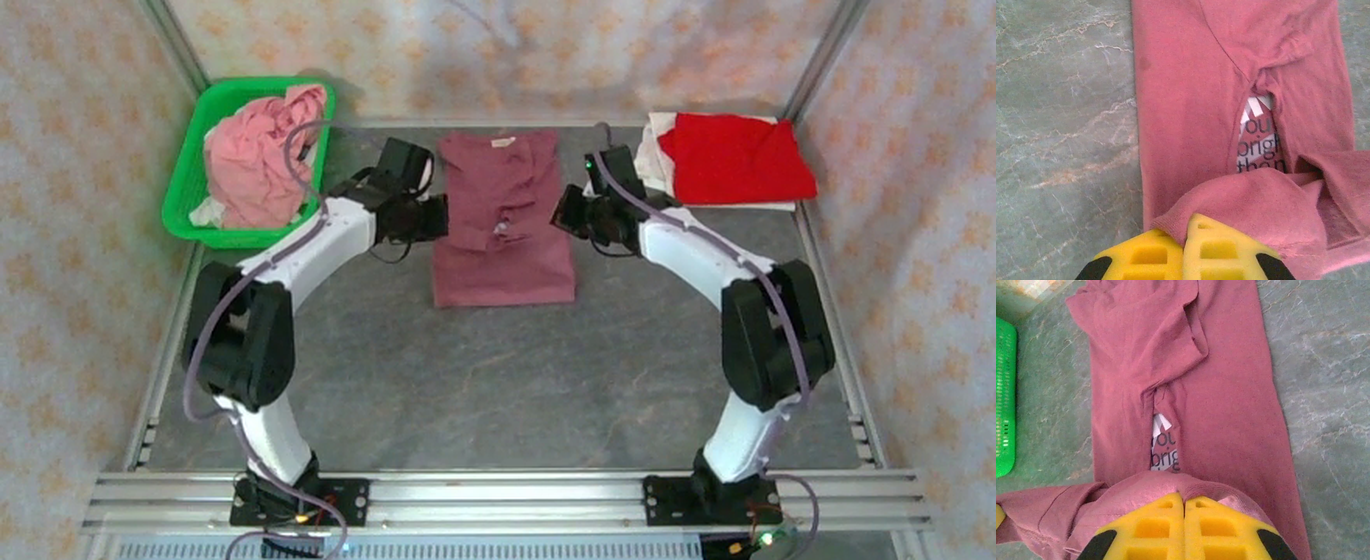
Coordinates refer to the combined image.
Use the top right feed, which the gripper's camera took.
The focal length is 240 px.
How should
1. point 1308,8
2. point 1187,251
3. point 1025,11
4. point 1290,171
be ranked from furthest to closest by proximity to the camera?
point 1308,8 > point 1290,171 > point 1025,11 > point 1187,251

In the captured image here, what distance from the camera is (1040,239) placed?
172mm

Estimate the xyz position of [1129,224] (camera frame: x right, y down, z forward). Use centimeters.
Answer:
(-4.4, 6.8, 19.0)

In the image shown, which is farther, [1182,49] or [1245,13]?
[1245,13]

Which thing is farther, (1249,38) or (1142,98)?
(1249,38)

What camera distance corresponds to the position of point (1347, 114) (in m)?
0.26

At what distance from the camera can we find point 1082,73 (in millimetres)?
187

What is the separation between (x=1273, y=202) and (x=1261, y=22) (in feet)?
0.64

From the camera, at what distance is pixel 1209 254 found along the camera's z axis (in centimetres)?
7.2

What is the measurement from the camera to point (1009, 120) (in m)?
0.17

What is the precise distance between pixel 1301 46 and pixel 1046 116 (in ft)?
0.83

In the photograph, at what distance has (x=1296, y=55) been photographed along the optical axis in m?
0.25

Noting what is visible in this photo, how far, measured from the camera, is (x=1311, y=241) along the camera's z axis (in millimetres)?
119

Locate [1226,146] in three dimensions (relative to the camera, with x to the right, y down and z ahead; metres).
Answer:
(0.041, 0.006, 0.219)

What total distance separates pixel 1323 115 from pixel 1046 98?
0.875 ft

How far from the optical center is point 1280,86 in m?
0.24

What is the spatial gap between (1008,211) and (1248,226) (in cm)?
16.7

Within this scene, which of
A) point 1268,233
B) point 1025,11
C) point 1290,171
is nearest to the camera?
point 1268,233

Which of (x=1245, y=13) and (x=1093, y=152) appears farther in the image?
(x=1245, y=13)

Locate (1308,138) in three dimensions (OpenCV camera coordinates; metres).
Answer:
(0.131, -0.002, 0.246)

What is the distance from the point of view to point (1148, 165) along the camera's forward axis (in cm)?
19.7

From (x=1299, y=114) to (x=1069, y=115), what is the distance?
219 millimetres

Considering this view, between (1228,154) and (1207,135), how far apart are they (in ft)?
0.09
